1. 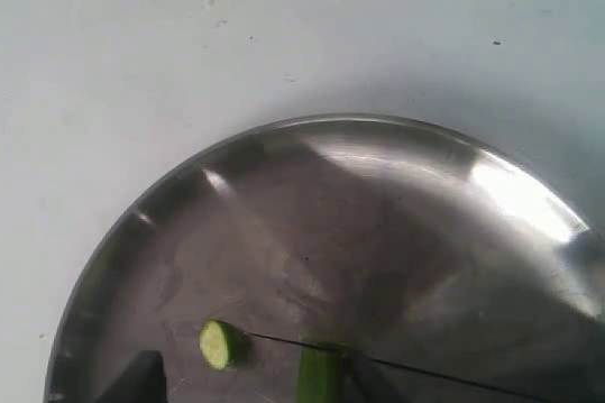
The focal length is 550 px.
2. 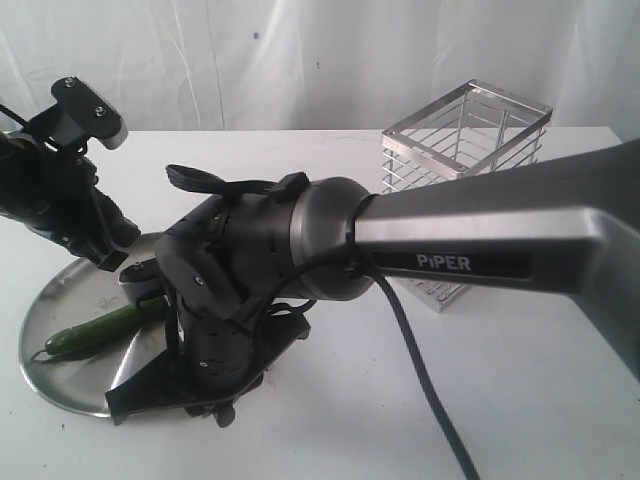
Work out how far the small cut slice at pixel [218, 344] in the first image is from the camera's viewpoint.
246 mm

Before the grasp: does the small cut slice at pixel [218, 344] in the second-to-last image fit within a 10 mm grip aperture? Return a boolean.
false

